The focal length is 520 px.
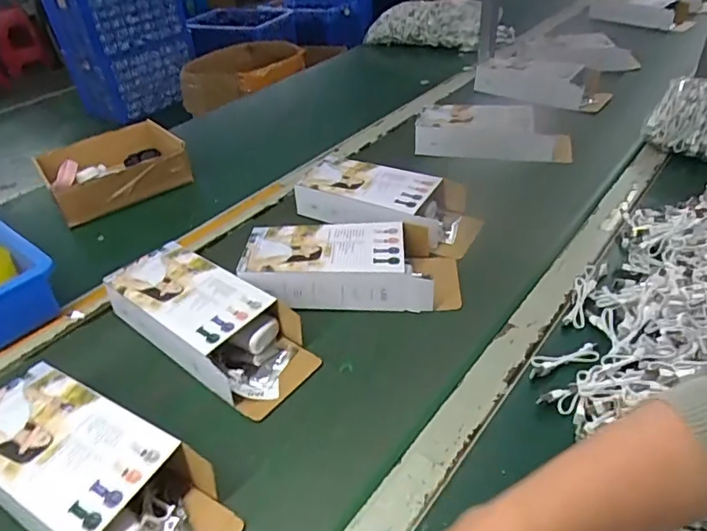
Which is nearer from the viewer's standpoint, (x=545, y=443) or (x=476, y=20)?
(x=545, y=443)

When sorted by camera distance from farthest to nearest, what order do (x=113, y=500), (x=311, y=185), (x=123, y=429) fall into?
(x=311, y=185) > (x=123, y=429) > (x=113, y=500)

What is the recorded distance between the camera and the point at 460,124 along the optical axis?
2.815 feet

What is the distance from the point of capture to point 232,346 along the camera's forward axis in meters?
0.557

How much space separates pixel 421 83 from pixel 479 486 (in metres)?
0.956

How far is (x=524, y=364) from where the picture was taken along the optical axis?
1.678 ft

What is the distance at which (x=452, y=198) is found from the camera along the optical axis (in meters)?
0.709

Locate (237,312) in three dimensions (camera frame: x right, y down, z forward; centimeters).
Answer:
(-12.0, 4.9, 53.7)

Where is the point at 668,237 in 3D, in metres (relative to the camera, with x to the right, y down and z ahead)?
(0.346, -0.031, 0.572)

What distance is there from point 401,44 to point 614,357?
112.2 cm

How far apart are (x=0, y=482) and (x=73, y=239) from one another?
0.442 meters

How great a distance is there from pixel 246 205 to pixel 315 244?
0.226 m

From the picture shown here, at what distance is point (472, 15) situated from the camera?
127.9 cm

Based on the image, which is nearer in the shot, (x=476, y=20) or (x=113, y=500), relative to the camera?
(x=113, y=500)

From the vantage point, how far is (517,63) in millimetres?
1079

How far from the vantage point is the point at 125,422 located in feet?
1.429

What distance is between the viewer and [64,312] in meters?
0.620

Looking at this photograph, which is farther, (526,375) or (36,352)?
(36,352)

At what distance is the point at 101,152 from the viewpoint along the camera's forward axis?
36.92 inches

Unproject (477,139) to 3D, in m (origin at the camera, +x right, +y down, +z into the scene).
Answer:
(0.205, -0.209, 0.860)

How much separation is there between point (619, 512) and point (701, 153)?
678 millimetres

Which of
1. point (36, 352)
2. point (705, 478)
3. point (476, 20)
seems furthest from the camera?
point (476, 20)

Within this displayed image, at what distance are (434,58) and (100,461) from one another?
3.709 feet
